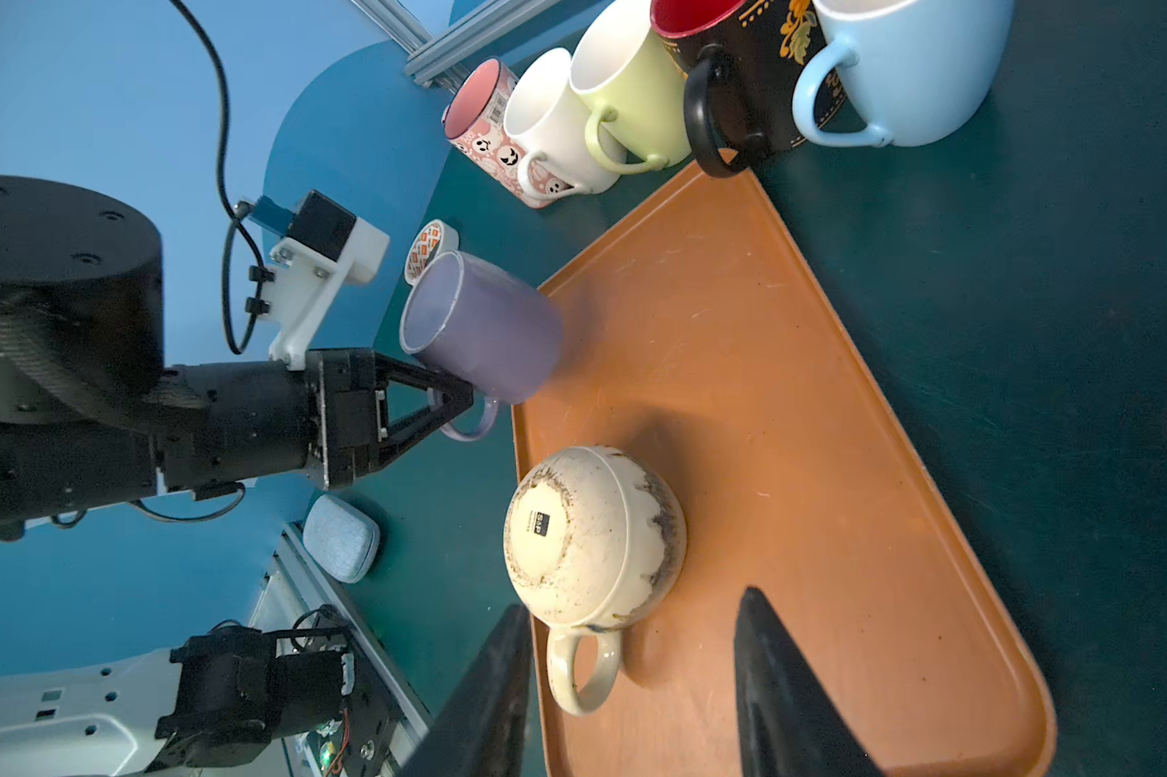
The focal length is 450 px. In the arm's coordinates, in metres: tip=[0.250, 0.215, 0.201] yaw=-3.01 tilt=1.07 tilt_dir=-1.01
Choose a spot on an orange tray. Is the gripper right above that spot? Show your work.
Orange tray: pixel (831, 416)
Spot straight below the gripper: (826, 608)
Offset right in the image: about 0.022 m
Offset up in the image: about 0.092 m
Image right, in the arm's axes = (cos(yaw), sin(yaw)) = (cos(-3.01), sin(-3.01)) = (-0.991, -0.131)
Image up, in the arm's axes = (-sin(yaw), cos(yaw)) = (0.131, -0.991)
Move = offset right * image right + offset up * image up = 0.022 * (-0.991, -0.131) + 0.092 * (0.131, -0.991) = (-0.010, -0.094) m
New position = tip + move = (0.250, 0.215) + (-0.010, -0.094) = (0.240, 0.121) m
Length of the move = sqrt((-0.010)^2 + (-0.094)^2) = 0.095 m
Lined up (within 0.02 m)? 0.095 >= 0.02, so no
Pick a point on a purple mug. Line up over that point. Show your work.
Purple mug: pixel (484, 339)
Spot straight below the gripper: (826, 608)
Offset right in the image: about -0.156 m
Offset up in the image: about 0.151 m
Image right, in the arm's axes = (cos(yaw), sin(yaw)) = (cos(-3.01), sin(-3.01)) = (-0.991, -0.131)
Image up, in the arm's axes = (-sin(yaw), cos(yaw)) = (0.131, -0.991)
Move = offset right * image right + offset up * image up = -0.156 * (-0.991, -0.131) + 0.151 * (0.131, -0.991) = (0.174, -0.129) m
New position = tip + move = (0.250, 0.215) + (0.174, -0.129) = (0.424, 0.086) m
Length of the move = sqrt(0.174^2 + (-0.129)^2) = 0.217 m
Lined up before the move (within 0.02 m)? 0.217 >= 0.02, so no
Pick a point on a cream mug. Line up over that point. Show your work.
Cream mug: pixel (593, 535)
Spot straight below the gripper: (826, 608)
Offset right in the image: about -0.086 m
Offset up in the image: about 0.033 m
Image right, in the arm's axes = (cos(yaw), sin(yaw)) = (cos(-3.01), sin(-3.01)) = (-0.991, -0.131)
Image up, in the arm's axes = (-sin(yaw), cos(yaw)) = (0.131, -0.991)
Move = offset right * image right + offset up * image up = -0.086 * (-0.991, -0.131) + 0.033 * (0.131, -0.991) = (0.090, -0.021) m
New position = tip + move = (0.250, 0.215) + (0.090, -0.021) = (0.340, 0.194) m
Length of the move = sqrt(0.090^2 + (-0.021)^2) = 0.092 m
Lined up before the move (within 0.02 m)? 0.092 >= 0.02, so no
